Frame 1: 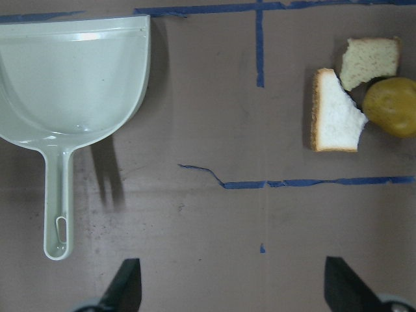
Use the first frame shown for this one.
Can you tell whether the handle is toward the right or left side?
left

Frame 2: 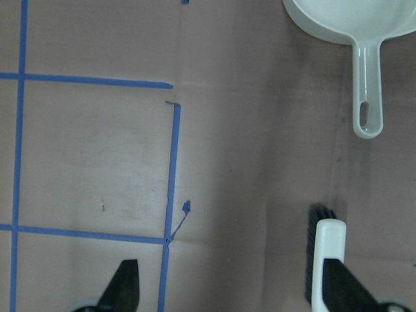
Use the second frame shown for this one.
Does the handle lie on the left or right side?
right

